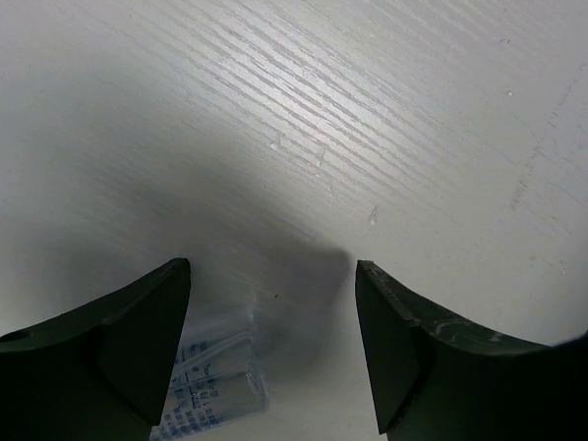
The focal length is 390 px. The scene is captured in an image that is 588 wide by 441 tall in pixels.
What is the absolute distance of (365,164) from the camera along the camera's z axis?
6.07 inches

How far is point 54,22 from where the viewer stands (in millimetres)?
126

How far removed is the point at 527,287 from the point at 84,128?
0.199 m

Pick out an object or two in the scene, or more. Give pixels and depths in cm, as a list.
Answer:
- bottle (208, 394): 15.0 cm

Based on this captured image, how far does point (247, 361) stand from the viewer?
0.531 feet

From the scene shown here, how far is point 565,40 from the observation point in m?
0.156

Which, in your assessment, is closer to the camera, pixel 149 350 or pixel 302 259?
pixel 149 350

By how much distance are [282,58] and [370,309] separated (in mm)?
93

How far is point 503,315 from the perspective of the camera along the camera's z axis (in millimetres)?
181

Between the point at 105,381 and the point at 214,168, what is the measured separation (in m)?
0.085

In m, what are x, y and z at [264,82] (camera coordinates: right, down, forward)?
(-0.011, -0.051, 0.141)

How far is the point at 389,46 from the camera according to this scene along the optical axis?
14.5 cm

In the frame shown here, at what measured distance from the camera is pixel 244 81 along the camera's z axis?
0.140 meters

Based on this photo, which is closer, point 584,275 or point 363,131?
point 363,131

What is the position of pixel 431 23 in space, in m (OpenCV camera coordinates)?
(0.052, -0.074, 0.146)

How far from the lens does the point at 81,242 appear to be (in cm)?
14.3

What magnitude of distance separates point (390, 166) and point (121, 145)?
10.3cm

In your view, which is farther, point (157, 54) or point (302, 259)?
point (302, 259)
